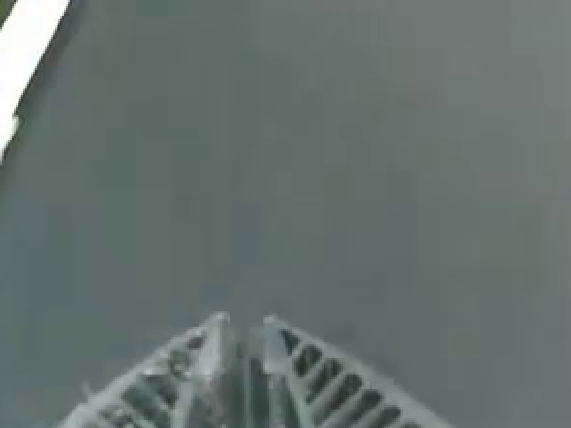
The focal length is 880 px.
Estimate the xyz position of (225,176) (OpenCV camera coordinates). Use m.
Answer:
(-0.019, -0.012, 0.273)

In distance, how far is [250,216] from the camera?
0.894 feet

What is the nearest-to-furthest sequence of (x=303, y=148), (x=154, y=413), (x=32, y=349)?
1. (x=154, y=413)
2. (x=32, y=349)
3. (x=303, y=148)

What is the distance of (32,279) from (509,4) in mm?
240

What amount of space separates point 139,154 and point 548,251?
6.37 inches

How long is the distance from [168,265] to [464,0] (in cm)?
18.3

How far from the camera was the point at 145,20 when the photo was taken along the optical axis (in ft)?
0.917

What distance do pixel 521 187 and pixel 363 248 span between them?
0.083 m

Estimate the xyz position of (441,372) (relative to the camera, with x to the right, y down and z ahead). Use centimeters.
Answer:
(5.1, 5.2, 28.7)

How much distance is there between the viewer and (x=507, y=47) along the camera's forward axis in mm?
364

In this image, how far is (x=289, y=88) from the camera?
0.298 m

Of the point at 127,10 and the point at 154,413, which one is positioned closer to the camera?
the point at 154,413

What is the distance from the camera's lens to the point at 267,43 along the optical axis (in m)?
0.301

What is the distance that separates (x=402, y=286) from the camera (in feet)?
0.956

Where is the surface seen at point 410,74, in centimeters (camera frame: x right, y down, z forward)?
(4.7, -5.2, 32.9)

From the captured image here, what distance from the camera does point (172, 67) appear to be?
27.8cm

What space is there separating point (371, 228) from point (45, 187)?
10.7 cm

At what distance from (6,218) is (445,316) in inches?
5.70

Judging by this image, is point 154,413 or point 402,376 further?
point 402,376

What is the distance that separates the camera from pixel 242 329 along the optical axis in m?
0.256

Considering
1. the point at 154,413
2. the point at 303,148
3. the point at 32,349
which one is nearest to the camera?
the point at 154,413

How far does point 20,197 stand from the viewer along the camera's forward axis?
0.781ft

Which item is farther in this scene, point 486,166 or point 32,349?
point 486,166
